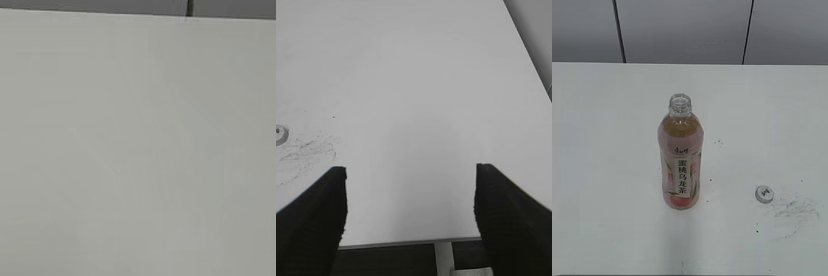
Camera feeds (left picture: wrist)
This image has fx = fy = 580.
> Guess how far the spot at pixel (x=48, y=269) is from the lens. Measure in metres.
0.423 m.
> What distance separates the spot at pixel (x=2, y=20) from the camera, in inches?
26.8 in.
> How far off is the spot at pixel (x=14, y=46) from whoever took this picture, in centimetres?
64.3 cm.
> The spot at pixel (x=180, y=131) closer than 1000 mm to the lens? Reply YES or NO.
YES.
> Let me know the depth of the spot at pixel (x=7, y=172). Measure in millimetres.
497 mm.
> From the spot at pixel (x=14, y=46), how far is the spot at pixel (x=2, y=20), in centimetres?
5.7 cm.
